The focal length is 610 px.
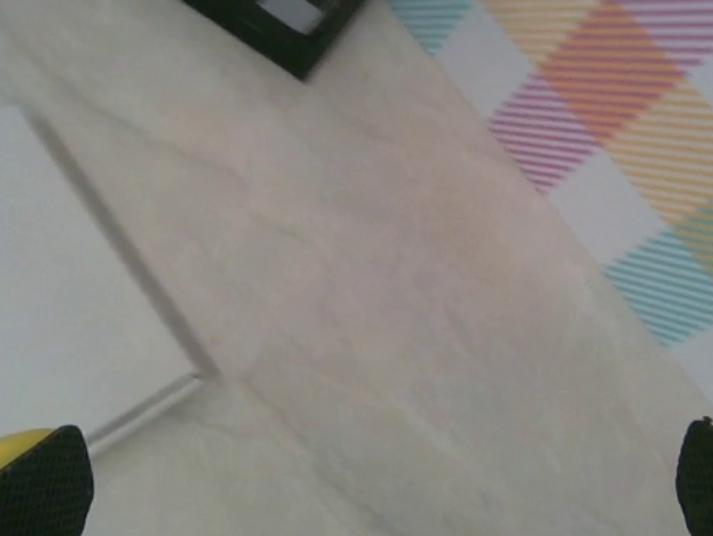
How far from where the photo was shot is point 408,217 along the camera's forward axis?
48.2 centimetres

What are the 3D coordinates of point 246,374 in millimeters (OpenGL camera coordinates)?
(-65, -63, -367)

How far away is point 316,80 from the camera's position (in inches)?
20.00

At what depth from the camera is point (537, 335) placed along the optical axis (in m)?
0.485

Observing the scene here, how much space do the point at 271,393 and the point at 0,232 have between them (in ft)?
0.579

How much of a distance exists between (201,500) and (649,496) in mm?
331

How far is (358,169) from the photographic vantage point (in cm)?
48.2

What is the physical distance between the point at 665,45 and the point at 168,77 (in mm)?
370

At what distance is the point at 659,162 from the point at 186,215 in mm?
368

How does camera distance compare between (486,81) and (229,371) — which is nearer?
(229,371)

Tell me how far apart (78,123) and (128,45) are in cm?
8.4

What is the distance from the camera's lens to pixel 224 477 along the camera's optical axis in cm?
33.6

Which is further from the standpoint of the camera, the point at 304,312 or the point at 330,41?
the point at 330,41

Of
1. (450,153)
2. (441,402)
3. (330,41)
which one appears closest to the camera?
(441,402)

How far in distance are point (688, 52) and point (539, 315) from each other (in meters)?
0.228

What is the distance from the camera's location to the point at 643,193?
1.642 feet

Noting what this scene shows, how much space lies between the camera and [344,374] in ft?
1.297

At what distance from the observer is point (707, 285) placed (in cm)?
49.4

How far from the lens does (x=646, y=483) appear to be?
0.463 meters

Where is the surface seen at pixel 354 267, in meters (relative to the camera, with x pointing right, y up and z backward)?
(-0.001, 0.001, -0.438)

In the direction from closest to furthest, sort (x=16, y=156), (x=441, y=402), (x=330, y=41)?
(x=16, y=156)
(x=441, y=402)
(x=330, y=41)

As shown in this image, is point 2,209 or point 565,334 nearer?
point 2,209

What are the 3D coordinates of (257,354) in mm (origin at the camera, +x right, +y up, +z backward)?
(-60, -52, -377)
